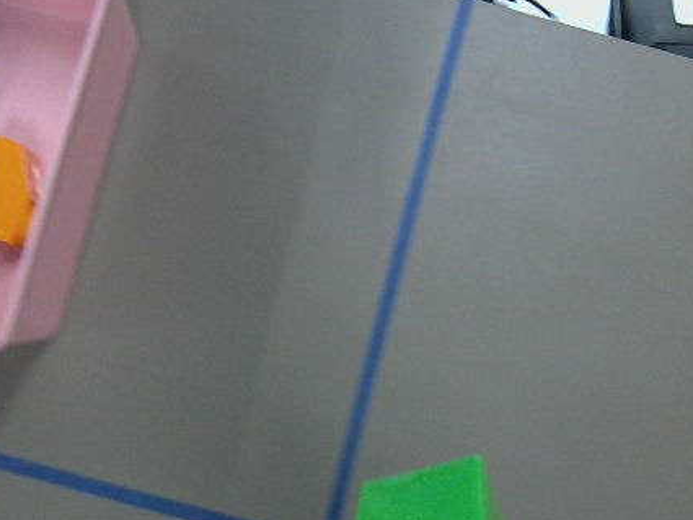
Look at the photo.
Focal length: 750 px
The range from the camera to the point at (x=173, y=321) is 52.4 centimetres.
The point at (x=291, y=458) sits 52.2 centimetres from the camera.
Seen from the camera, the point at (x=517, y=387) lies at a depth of 54.0 centimetres.
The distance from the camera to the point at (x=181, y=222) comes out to 53.1 centimetres.
